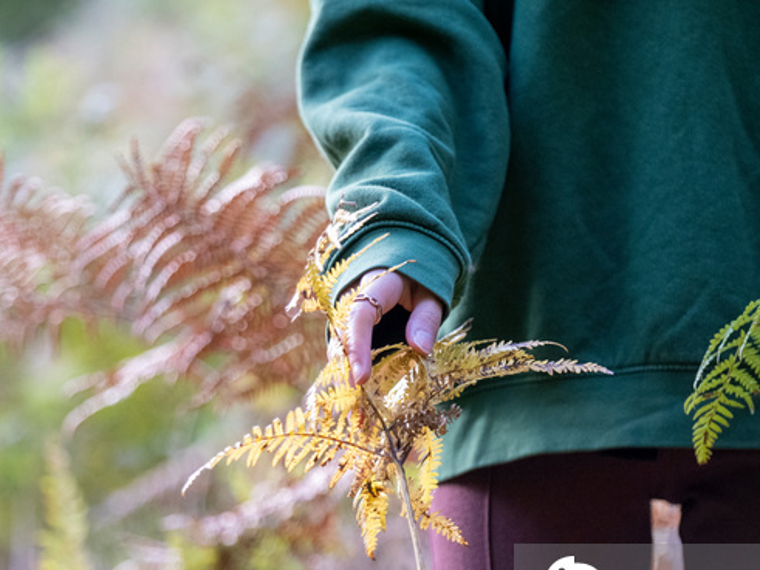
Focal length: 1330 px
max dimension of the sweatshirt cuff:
8.1 cm
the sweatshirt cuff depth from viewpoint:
89.8 cm
